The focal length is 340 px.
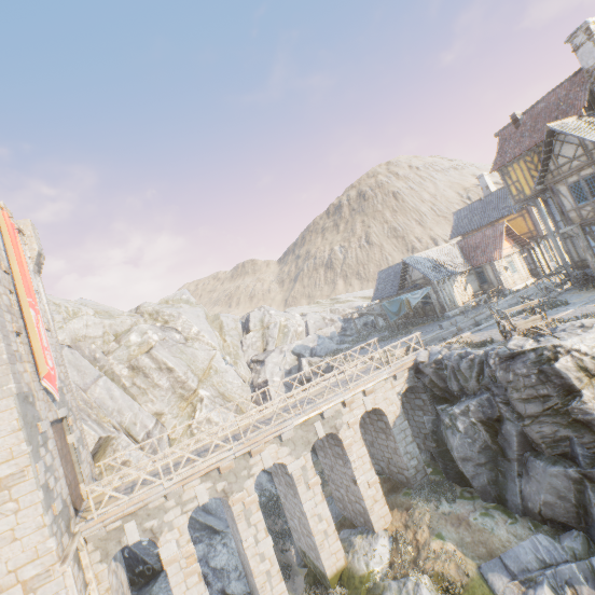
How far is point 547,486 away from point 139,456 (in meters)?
22.1

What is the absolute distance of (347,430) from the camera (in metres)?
18.1

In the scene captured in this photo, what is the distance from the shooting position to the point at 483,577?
13823 mm

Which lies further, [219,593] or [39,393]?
[219,593]

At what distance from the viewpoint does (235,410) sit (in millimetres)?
32175

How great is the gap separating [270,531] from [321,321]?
2531 cm

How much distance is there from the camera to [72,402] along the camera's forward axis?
726 inches

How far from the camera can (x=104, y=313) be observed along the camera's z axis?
33812 mm

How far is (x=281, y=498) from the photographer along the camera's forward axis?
19.7 metres

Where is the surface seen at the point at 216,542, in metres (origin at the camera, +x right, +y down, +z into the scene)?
(-4.59, 13.71, 19.99)

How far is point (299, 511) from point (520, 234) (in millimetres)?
32253

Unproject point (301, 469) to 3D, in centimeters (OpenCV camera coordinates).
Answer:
(16, 810, 1679)

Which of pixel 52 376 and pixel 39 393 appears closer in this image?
pixel 39 393

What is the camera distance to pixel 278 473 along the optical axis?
18.8 m

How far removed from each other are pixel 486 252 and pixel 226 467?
1149 inches

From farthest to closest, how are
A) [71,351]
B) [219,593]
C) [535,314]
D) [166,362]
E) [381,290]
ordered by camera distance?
1. [381,290]
2. [166,362]
3. [71,351]
4. [219,593]
5. [535,314]

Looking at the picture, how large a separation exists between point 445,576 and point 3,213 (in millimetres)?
24031

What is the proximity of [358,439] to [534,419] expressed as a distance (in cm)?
781

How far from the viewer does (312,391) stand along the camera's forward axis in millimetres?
21344

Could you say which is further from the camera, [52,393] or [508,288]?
[508,288]

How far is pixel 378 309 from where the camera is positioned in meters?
44.4

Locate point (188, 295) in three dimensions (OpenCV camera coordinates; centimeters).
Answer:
(-1322, -24, 4128)

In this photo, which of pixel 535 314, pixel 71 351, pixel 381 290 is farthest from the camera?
pixel 381 290
